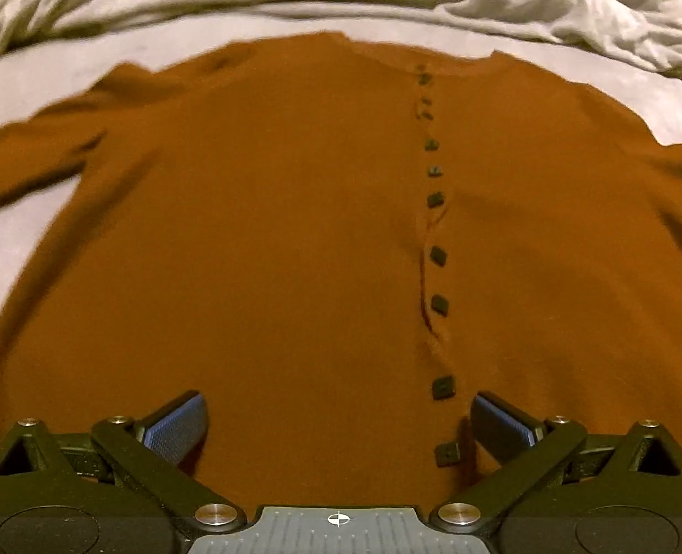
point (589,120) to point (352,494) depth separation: 8 in
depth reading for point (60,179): 10 in
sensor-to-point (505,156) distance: 11 in
